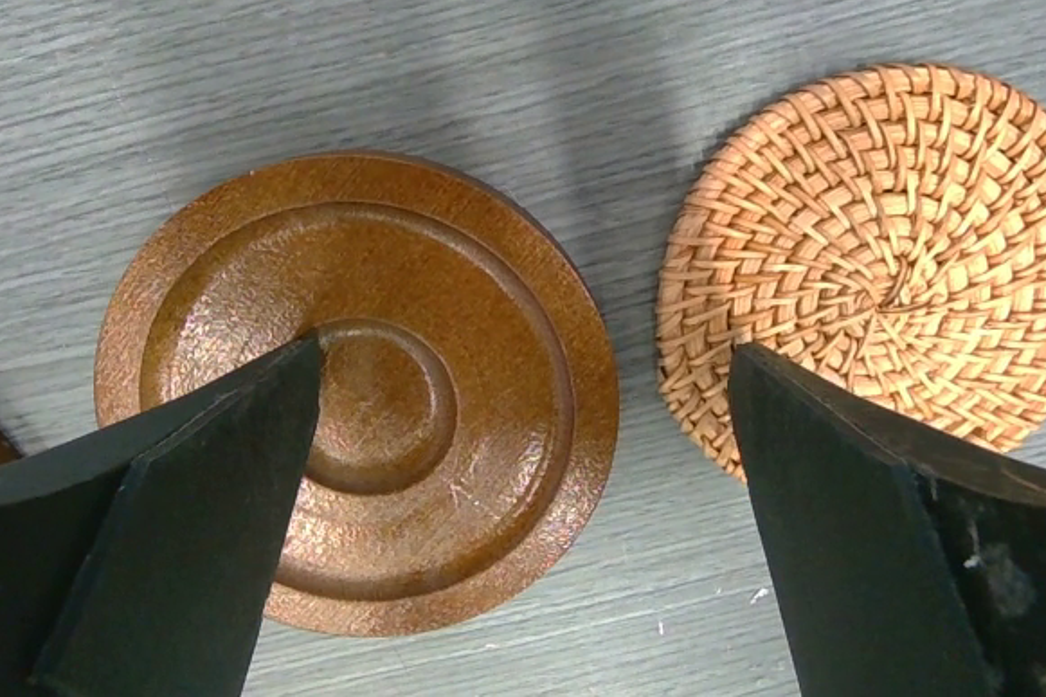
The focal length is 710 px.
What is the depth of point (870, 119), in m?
0.139
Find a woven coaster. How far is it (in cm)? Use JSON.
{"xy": [897, 229], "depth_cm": 14.6}
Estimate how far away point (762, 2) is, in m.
0.139
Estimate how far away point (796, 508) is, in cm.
11.1
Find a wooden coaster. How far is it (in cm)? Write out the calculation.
Location: (470, 398)
Edges: (206, 195), (538, 574)
Size in the image = sqrt((538 - 206)^2 + (574 - 195)^2) = 504 px
Physical size ≈ 10.7 cm
Distance = focal length * physical size / size in the image = 710 * 10.7 / 504 = 15.1 cm
